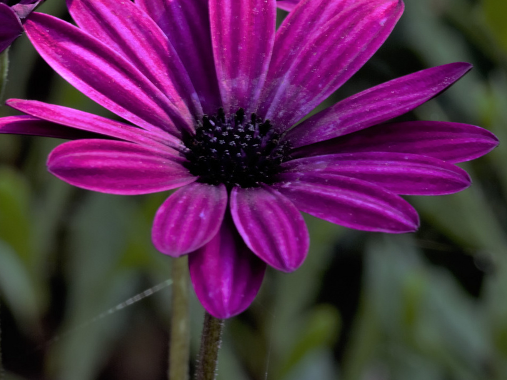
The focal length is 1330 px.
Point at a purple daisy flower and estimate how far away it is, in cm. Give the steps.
Pixel: (240, 114)
Endpoints: (28, 35), (467, 175)
Size in the image = sqrt((467 - 28)^2 + (175 - 35)^2) = 461 px
Real size ≈ 5.3 cm
Depth = focal length * real size / size in the image = 1330 * 5.3 / 461 = 15.3 cm
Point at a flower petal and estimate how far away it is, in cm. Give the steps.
Pixel: (412, 140)
Endpoints: (295, 150), (496, 138)
Size in the image = sqrt((496 - 295)^2 + (150 - 138)^2) = 201 px
Real size ≈ 2.2 cm
Depth = focal length * real size / size in the image = 1330 * 2.2 / 201 = 14.6 cm
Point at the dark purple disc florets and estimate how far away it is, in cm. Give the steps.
Pixel: (236, 149)
Endpoints: (183, 142), (289, 154)
Size in the image = sqrt((289 - 183)^2 + (154 - 142)^2) = 107 px
Real size ≈ 1.3 cm
Depth = focal length * real size / size in the image = 1330 * 1.3 / 107 = 16.2 cm
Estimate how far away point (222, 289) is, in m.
0.133
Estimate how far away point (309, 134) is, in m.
0.157
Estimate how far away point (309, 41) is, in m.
0.158
